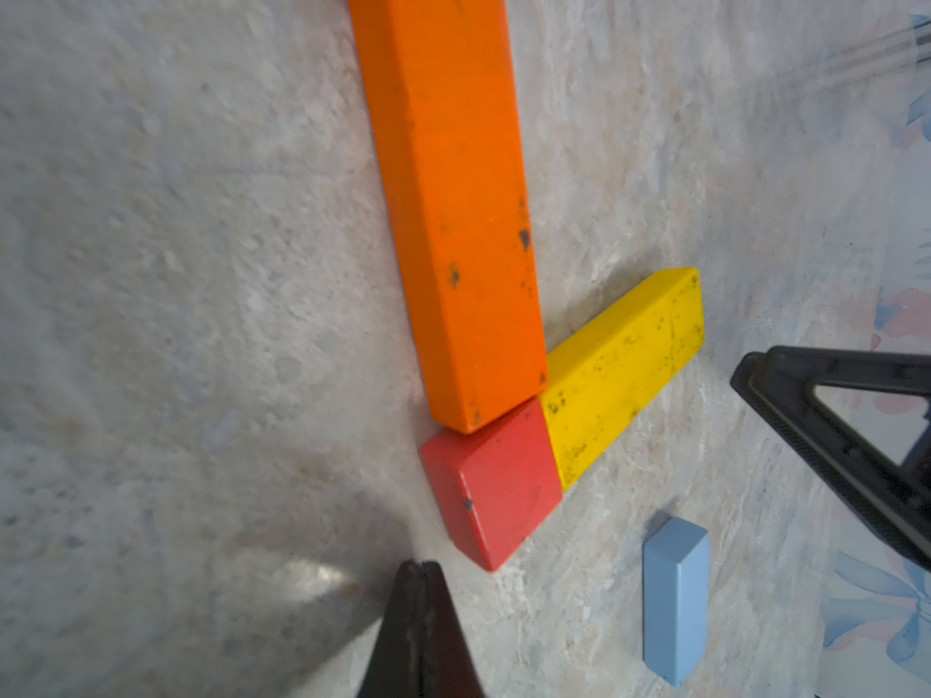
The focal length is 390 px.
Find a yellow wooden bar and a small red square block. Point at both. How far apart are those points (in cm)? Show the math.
Yellow wooden bar: at (621, 363), depth ≈ 11.7 cm
Small red square block: at (499, 478), depth ≈ 9.2 cm
Gap in the image plane ≈ 4.8 cm
Depth gap = 11.7 - 9.2 = 2.5 cm
Total distance = √(gap in the image plane² + depth gap²) = √(4.8² + 2.5²) = 5.4 cm
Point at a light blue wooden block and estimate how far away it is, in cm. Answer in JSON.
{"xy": [675, 604], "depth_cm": 16.3}
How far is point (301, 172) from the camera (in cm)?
7.4
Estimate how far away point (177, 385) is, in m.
0.07
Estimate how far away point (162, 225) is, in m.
0.06
